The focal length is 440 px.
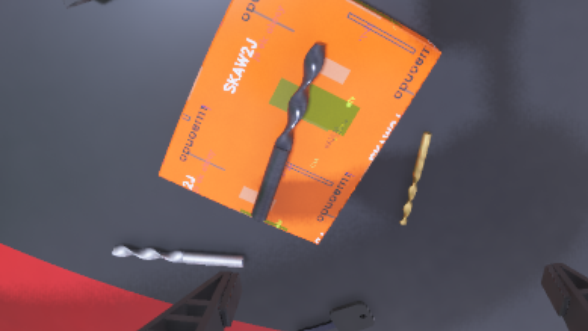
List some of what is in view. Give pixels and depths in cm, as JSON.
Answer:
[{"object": "key", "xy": [343, 319], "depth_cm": 26.0}, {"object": "box", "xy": [265, 83], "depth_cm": 16.8}]

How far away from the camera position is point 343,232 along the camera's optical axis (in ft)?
0.757

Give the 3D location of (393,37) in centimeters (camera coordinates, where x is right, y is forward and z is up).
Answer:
(3.7, 15.7, 4.8)

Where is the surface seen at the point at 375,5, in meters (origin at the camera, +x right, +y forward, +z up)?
(0.033, 0.174, 0.067)

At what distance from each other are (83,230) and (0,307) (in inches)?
5.69

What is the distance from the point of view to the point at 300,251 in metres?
0.238

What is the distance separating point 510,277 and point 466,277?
0.031 metres

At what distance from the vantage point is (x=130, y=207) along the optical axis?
0.754 feet

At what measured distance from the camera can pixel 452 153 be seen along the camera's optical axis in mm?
206

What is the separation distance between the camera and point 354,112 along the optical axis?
0.172 metres

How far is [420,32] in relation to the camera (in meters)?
0.179

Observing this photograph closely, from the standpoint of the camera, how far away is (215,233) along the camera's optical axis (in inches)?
9.24

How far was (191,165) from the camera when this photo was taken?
187 mm
